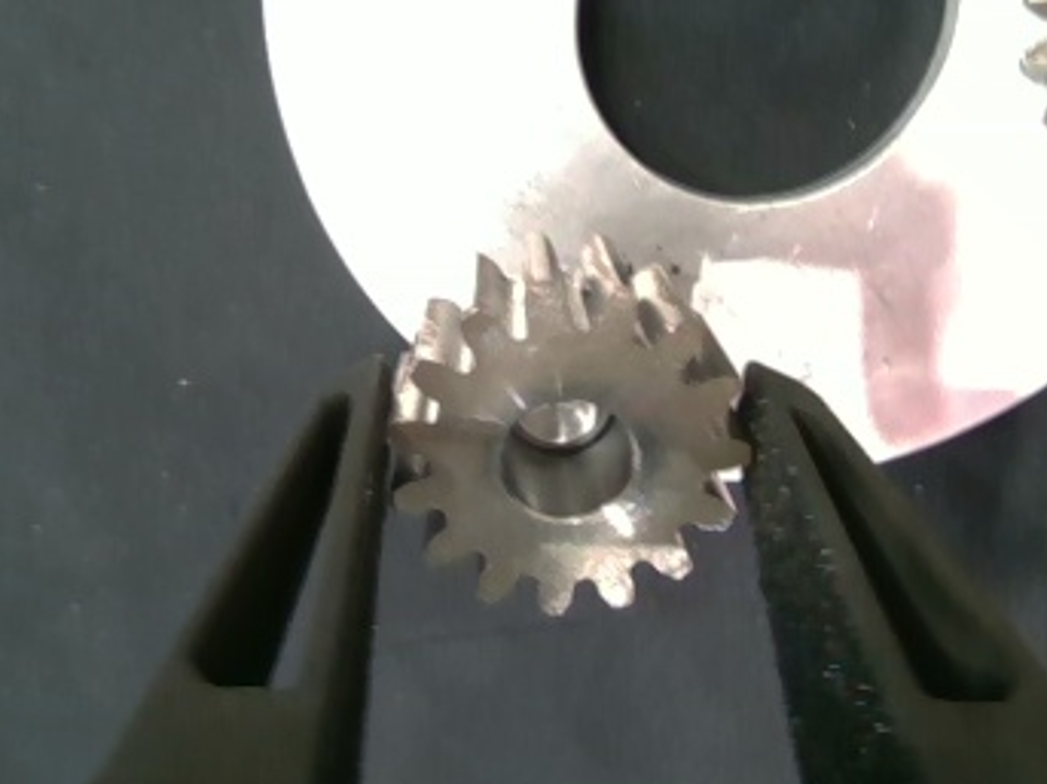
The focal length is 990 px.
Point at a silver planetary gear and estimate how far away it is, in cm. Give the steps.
Pixel: (563, 443)
Edges: (560, 265), (576, 588)
Apparent size = sqrt((576 - 560)**2 + (588 - 265)**2) = 323 px
True size ~ 3.9 cm
Distance from the camera = focal length * true size / apparent size = 990 * 3.9 / 323 = 12.0 cm
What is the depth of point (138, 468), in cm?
17.8
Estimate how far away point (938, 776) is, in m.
0.07
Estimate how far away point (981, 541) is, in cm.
16.8
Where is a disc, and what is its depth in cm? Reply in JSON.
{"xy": [929, 279], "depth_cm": 14.6}
